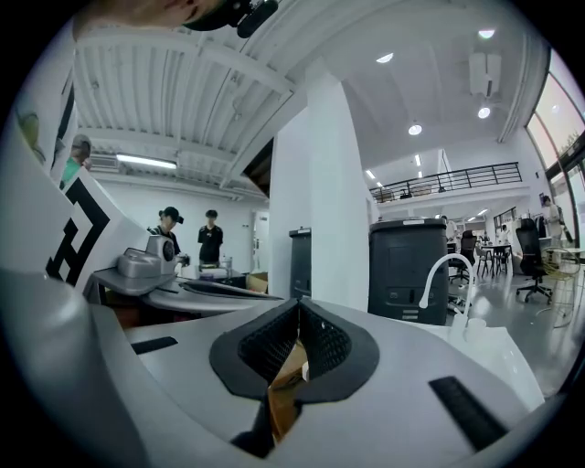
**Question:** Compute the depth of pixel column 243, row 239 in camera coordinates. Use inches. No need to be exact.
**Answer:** about 153 in

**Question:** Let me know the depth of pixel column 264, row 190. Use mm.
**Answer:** about 2883 mm

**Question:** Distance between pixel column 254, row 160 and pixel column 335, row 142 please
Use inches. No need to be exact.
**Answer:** about 87 in

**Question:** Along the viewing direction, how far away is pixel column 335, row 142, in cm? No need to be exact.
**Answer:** about 62 cm

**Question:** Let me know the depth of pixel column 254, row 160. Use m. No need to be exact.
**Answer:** about 2.36 m

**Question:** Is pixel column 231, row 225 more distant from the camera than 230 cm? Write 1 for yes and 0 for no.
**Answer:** 1

